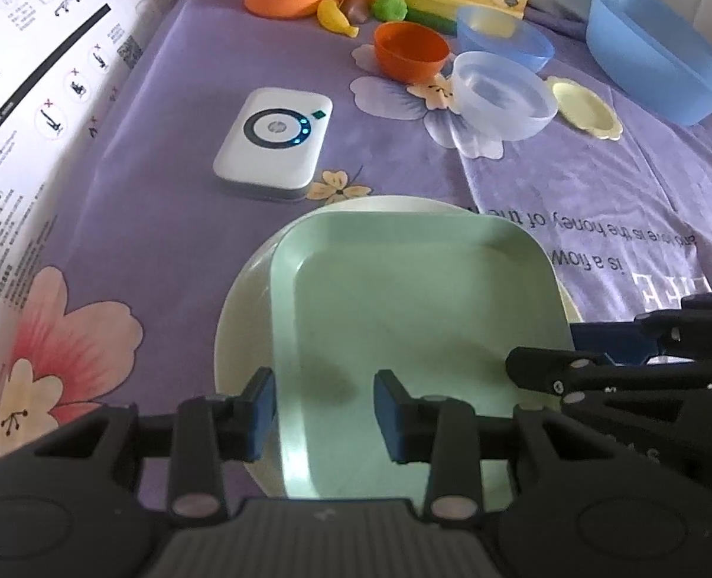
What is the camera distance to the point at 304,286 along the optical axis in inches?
7.31

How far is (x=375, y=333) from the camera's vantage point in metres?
0.182

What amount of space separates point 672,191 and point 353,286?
371 millimetres

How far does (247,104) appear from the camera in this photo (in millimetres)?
278

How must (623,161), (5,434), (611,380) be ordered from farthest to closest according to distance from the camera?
1. (623,161)
2. (5,434)
3. (611,380)

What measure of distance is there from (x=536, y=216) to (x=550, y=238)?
0.064ft

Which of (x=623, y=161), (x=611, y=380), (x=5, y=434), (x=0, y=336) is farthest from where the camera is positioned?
(x=623, y=161)

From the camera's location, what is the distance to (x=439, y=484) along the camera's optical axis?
0.069 m

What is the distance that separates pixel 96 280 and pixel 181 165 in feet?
0.307

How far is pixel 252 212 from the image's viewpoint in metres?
0.247

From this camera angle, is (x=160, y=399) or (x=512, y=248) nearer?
(x=160, y=399)

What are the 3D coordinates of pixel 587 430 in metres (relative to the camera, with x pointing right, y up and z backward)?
(0.051, -0.031, -0.083)

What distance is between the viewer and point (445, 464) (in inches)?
2.96

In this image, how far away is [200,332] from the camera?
0.684ft

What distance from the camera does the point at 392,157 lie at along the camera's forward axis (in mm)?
291

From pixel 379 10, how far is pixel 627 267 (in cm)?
35.0

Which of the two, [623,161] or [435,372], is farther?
[623,161]

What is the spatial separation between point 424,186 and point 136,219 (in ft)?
0.601

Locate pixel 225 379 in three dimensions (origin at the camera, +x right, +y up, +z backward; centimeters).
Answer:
(-5.3, -3.7, -17.2)

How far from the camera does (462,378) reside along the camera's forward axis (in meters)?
0.179

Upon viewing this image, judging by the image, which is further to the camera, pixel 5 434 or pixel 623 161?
pixel 623 161

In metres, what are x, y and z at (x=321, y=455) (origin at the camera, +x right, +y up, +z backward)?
(-0.012, -0.062, -0.155)

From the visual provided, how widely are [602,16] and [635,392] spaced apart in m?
0.517
